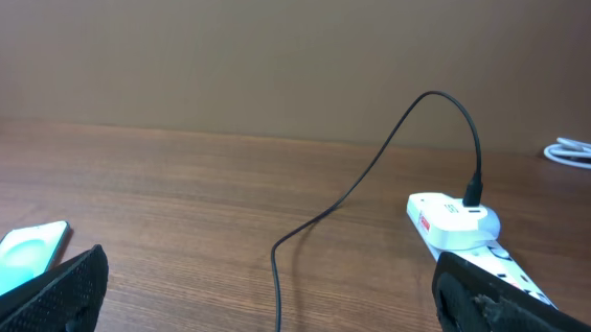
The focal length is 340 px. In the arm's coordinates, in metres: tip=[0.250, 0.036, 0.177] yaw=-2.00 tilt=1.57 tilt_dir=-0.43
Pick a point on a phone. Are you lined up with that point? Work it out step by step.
Phone: pixel (21, 258)
Spot straight below the gripper: below the picture
Error right in the picture ≈ -0.267 m
Error up in the picture ≈ 0.199 m
Picture right, in the arm's axes = (cos(yaw), sin(yaw)) = (cos(-2.00), sin(-2.00)) = (-0.416, -0.909)
Picture up, in the arm's axes = (-sin(yaw), cos(yaw)) = (0.909, -0.416)
Move = error right × picture right + error up × picture up = -0.267 × (-0.416, -0.909) + 0.199 × (0.909, -0.416) = (0.292, 0.160) m
Goal = tip + move = (0.250, 0.036) + (0.292, 0.160) = (0.542, 0.196) m
Distance to move = √(0.292² + 0.160²) = 0.333 m
Lined up (within 0.02 m)? 0.333 ≥ 0.02, so no
